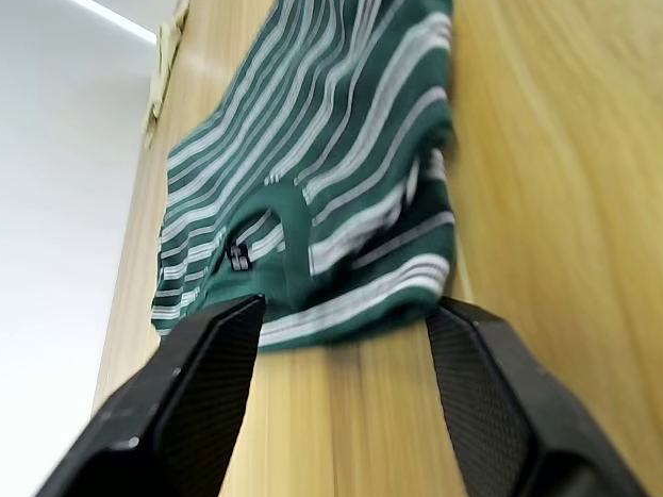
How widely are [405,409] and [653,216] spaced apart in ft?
0.263

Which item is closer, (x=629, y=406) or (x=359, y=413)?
(x=629, y=406)

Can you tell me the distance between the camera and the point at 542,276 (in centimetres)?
8.1

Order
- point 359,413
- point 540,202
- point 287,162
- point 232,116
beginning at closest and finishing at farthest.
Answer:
point 540,202
point 359,413
point 287,162
point 232,116

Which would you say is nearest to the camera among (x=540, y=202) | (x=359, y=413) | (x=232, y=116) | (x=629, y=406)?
(x=629, y=406)

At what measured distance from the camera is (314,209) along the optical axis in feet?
0.448

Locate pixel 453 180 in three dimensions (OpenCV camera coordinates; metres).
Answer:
(0.039, -0.021, 0.102)

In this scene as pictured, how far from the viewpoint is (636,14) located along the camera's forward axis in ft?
0.256

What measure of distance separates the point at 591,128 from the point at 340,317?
8.9 centimetres

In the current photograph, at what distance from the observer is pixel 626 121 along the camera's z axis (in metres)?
0.076

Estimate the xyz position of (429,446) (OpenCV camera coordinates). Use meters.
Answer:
(0.029, 0.058, 0.091)

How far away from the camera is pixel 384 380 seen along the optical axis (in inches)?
4.23

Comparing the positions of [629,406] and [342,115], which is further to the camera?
[342,115]

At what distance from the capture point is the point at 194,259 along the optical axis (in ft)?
0.890

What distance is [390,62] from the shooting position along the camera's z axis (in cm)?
12.0

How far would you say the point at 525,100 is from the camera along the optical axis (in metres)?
0.093

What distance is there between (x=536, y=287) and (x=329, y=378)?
8.2cm

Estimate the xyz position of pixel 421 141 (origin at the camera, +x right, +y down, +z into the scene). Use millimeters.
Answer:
(28, -33, 100)

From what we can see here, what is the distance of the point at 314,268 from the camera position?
0.122 m

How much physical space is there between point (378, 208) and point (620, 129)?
6.2 cm

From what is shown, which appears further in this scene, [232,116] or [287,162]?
[232,116]

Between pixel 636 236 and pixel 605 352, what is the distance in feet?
0.087

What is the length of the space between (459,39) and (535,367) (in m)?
0.107
